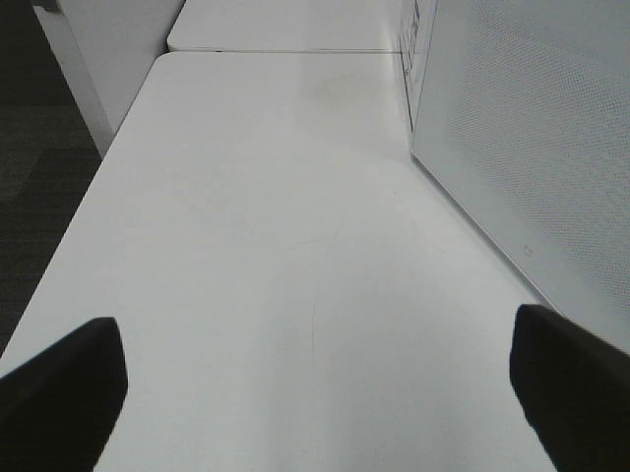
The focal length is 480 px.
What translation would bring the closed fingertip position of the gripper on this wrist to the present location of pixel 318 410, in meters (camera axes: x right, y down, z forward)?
(0.004, 0.105, 0.221)

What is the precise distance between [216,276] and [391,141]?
239 millimetres

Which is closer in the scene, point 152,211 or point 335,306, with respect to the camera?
point 335,306

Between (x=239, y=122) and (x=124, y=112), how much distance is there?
13.6cm

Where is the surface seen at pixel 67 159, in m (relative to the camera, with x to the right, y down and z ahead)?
(-0.730, -0.163, 1.456)

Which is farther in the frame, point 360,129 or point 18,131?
point 18,131

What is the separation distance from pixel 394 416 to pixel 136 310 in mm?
217

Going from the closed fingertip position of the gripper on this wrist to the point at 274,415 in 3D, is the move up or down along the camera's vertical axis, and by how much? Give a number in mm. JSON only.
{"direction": "down", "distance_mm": 108}

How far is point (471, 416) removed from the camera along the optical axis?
1.105ft

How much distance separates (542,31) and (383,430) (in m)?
0.280

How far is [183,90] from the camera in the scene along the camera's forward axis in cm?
59.0

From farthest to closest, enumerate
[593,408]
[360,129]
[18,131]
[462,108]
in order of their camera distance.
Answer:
[18,131] > [360,129] > [462,108] > [593,408]

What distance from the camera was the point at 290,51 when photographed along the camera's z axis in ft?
2.098

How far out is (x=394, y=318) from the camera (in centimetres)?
38.7

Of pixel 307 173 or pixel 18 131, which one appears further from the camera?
pixel 18 131

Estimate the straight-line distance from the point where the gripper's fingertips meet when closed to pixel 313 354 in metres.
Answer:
0.259

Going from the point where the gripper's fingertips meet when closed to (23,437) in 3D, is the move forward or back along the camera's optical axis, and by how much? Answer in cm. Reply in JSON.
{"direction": "back", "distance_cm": 3.9}

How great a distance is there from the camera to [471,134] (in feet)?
1.334

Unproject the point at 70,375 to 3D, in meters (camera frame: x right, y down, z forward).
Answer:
(-0.048, 0.031, 0.096)

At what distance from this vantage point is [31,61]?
5.923 feet

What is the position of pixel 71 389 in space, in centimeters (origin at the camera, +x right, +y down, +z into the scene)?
(-4.8, 3.5, 9.7)

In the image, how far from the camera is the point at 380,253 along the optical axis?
1.405ft

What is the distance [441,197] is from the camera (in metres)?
0.469

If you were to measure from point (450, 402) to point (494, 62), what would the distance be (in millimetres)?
246

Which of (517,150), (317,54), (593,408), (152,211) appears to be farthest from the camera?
(317,54)

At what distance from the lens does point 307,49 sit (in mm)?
642

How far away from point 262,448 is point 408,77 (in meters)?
0.412
